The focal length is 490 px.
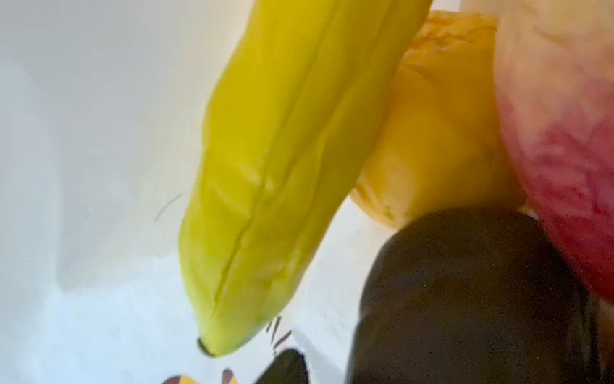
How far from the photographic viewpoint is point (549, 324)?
0.075 meters

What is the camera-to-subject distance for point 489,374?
0.074 meters

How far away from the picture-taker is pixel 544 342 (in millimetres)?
74

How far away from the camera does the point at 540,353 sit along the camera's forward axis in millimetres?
73

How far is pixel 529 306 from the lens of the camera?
0.076m

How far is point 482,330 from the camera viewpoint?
0.251ft
